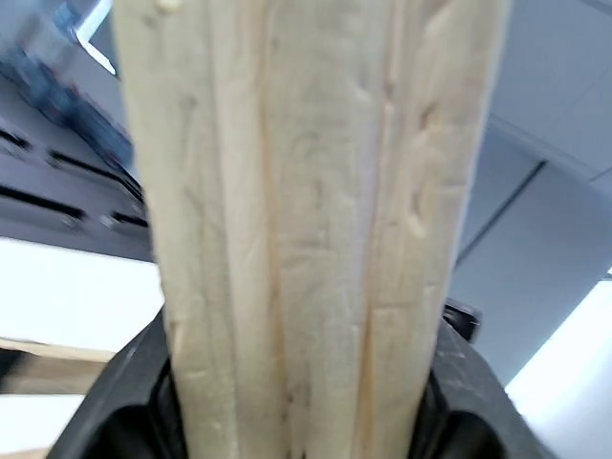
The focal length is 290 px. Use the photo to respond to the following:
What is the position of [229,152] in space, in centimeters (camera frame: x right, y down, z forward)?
(-1.1, -1.5, 4.4)

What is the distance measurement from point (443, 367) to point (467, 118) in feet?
0.154

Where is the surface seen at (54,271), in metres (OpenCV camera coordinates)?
(-0.364, 0.030, 0.420)

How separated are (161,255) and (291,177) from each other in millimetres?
26

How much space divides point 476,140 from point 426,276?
2.3 centimetres

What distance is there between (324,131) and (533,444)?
0.060 meters

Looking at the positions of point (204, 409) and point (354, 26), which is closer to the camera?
point (354, 26)

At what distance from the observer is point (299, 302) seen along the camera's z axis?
0.052m

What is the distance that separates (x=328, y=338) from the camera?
0.177 ft

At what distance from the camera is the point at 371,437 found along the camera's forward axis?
0.199 feet

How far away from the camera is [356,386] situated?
5.7 cm

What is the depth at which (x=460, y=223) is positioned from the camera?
0.050m

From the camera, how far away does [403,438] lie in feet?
0.200

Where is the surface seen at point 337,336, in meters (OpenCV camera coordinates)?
(0.006, 0.016, 0.054)

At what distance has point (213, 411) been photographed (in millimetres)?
59

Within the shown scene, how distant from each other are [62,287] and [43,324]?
0.084 metres

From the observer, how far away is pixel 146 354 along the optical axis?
6.1 centimetres

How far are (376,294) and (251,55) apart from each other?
0.137 feet

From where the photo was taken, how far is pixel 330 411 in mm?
59
